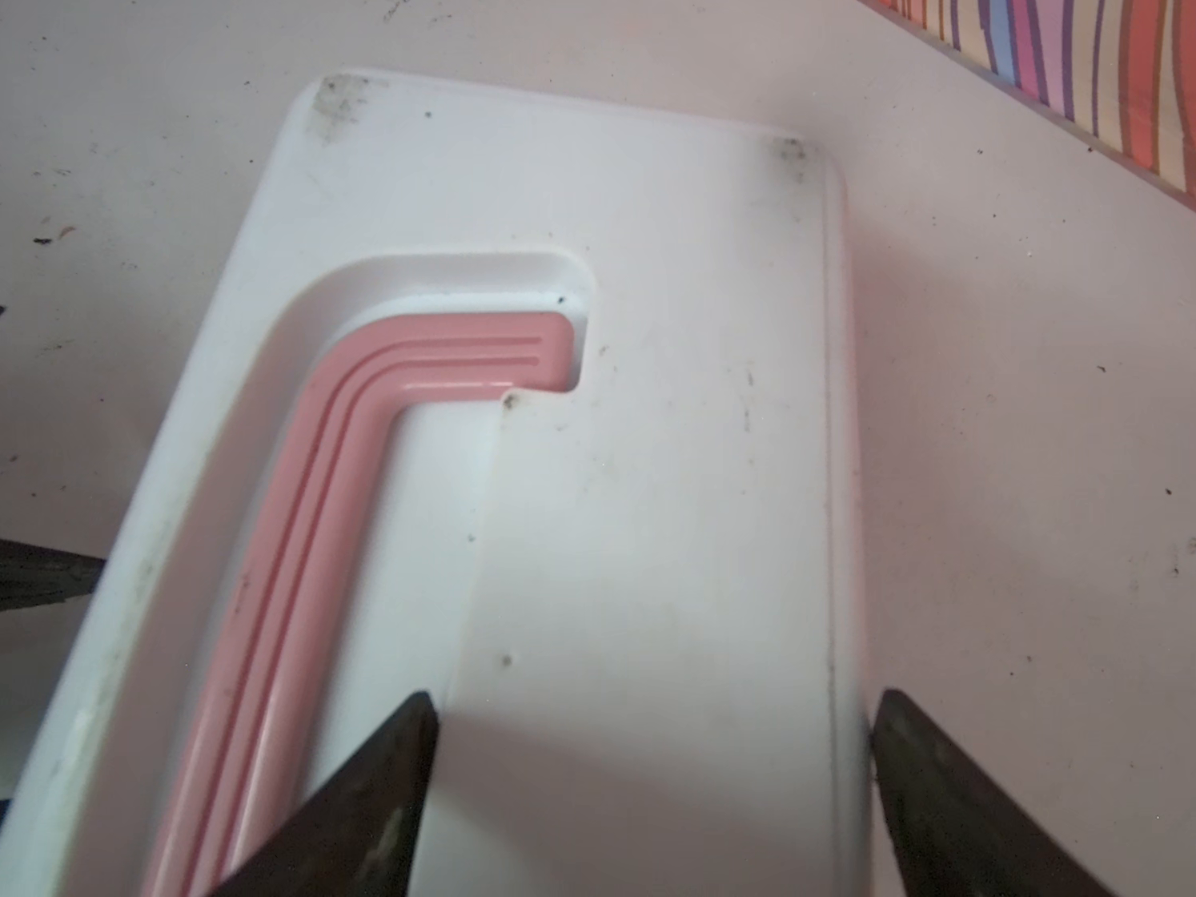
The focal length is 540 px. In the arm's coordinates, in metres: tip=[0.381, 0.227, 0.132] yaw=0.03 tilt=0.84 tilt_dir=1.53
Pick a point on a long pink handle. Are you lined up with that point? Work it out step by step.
Long pink handle: pixel (403, 361)
Spot straight below the gripper: (641, 721)
Error right in the picture ≈ -0.050 m
Error up in the picture ≈ 0.065 m
Picture right, in the arm's axes = (cos(yaw), sin(yaw)) = (cos(0.03), sin(0.03)) = (1.000, 0.030)
Picture up, in the arm's axes = (-sin(yaw), cos(yaw)) = (-0.030, 1.000)
Move = error right × picture right + error up × picture up = -0.050 × (1.000, 0.030) + 0.065 × (-0.030, 1.000) = (-0.052, 0.064) m
Target = tip + move = (0.381, 0.227) + (-0.052, 0.064) = (0.329, 0.291) m
Length of the move = √((-0.052)² + 0.064²) = 0.082 m
Lined up (within 0.02 m)? 0.082 ≥ 0.02, so no
